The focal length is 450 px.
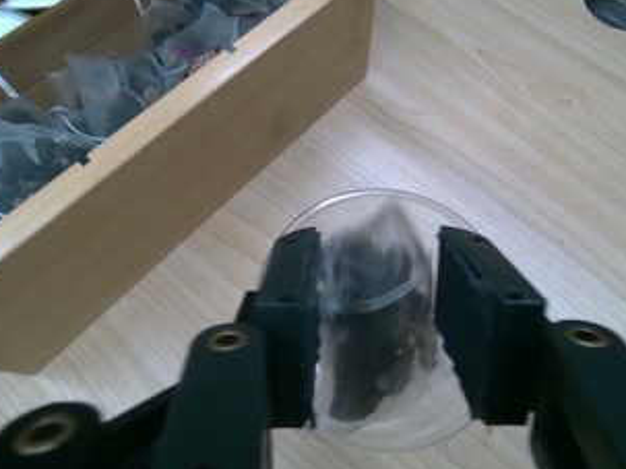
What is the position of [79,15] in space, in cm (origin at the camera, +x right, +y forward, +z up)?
(-9.9, 19.5, 9.3)

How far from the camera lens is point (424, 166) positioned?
0.241 meters

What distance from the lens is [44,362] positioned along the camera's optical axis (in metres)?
0.206

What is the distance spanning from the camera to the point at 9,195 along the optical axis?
16.6 centimetres

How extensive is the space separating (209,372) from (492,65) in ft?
0.877

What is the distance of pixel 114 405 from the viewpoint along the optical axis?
0.201m

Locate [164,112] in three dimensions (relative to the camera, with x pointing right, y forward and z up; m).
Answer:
(-0.054, 0.168, 0.045)

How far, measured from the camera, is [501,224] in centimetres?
22.7

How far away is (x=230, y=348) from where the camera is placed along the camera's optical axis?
0.227 feet

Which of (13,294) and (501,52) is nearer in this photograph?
(13,294)

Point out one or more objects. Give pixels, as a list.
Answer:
- clear glass [310,220]
- see-through pyramid tea bag [372,315]

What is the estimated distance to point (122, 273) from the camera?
20.7 cm

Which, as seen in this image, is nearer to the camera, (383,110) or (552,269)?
(552,269)

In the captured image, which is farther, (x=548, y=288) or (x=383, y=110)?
(x=383, y=110)

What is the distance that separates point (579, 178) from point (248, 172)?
0.585ft

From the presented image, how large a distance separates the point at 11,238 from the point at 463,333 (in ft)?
0.471

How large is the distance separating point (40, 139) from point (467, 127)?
207mm

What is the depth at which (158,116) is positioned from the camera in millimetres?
167
